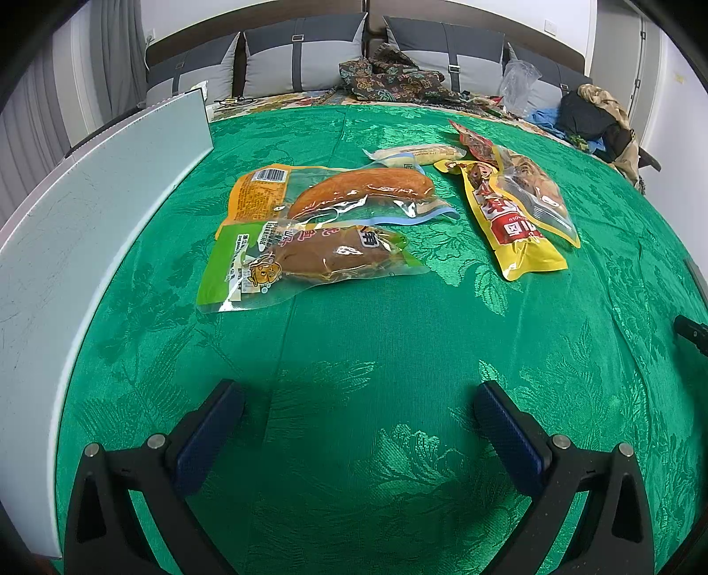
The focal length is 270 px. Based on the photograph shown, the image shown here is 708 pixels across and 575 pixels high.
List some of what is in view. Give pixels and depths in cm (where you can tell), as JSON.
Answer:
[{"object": "yellow pack", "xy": [508, 217], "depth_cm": 16.0}, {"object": "white box wall", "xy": [79, 247]}, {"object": "green tablecloth", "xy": [376, 345], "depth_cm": 12.7}, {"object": "pale bar", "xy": [421, 155], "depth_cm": 23.2}, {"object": "red pack", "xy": [476, 141], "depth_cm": 27.1}]

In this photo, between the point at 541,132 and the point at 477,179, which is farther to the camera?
the point at 541,132

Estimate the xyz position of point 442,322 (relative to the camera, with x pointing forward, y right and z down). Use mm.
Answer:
(134, 43, 9)

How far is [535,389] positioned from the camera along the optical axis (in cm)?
11.0

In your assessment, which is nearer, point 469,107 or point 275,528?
point 275,528

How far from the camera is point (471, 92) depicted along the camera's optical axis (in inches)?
33.30

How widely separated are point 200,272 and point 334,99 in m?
0.90

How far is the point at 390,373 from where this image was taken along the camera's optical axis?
11.8 centimetres

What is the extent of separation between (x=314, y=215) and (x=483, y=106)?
107.3cm

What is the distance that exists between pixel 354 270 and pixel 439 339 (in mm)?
55

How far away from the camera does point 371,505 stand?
84mm

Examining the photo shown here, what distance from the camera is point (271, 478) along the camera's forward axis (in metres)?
0.09

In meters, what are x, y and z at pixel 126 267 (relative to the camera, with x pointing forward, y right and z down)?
(0.162, -0.188, -0.031)

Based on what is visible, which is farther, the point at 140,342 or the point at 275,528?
the point at 140,342

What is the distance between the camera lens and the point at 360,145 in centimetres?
27.7

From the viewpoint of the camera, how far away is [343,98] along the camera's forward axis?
2.466 ft

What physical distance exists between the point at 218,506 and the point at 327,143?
1.115 feet

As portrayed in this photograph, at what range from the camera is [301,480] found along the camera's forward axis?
9.0 centimetres
